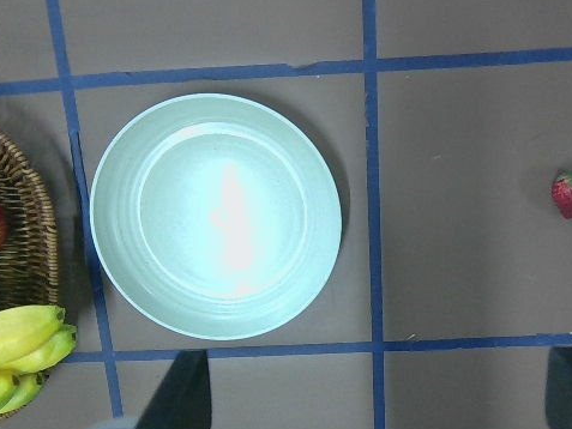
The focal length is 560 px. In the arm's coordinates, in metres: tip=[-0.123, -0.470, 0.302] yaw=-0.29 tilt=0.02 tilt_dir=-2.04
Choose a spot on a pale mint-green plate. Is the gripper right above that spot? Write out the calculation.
Pale mint-green plate: pixel (216, 209)
Spot straight below the gripper: (361, 186)
Error right in the picture ≈ -0.118 m
Error up in the picture ≈ -0.015 m
Picture right, in the arm's axes = (cos(yaw), sin(yaw)) = (cos(-0.29), sin(-0.29)) = (0.958, -0.286)
Picture up, in the arm's axes = (-sin(yaw), cos(yaw)) = (0.286, 0.958)
Move = error right × picture right + error up × picture up = -0.118 × (0.958, -0.286) + (-0.015) × (0.286, 0.958) = (-0.117, 0.019) m
Target = tip + move = (-0.123, -0.470) + (-0.117, 0.019) = (-0.240, -0.451) m
Distance to move = √((-0.117)² + 0.019²) = 0.119 m
Lined up (within 0.02 m)? 0.119 ≥ 0.02, so no
